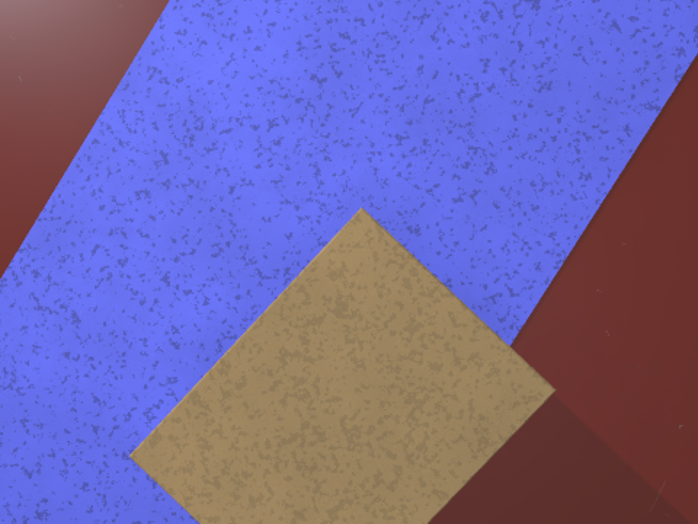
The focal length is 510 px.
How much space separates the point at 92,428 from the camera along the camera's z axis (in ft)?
1.016

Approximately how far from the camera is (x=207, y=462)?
8.53 inches

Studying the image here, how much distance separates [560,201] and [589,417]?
12.7cm

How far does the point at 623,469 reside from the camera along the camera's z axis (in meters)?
0.293

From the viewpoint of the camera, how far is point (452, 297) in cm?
20.9

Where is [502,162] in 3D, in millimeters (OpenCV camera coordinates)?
(89, -58, 292)

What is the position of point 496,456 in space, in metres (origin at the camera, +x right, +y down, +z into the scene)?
(0.087, 0.114, 0.297)

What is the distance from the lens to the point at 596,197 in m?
0.289

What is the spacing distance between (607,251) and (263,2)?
246 mm

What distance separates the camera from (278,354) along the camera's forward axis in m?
0.214

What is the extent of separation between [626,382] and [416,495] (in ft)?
0.518

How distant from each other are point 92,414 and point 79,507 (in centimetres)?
5.6

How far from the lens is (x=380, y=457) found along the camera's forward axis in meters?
0.212

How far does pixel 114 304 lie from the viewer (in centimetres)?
30.8

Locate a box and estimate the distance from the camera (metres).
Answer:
[346,399], 0.213 metres
